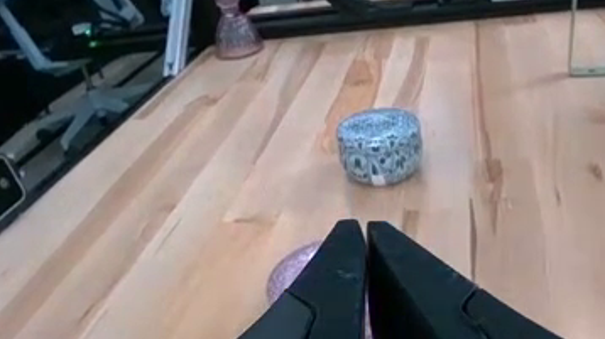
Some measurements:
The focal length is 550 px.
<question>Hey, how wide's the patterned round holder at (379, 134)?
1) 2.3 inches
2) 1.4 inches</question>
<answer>1</answer>
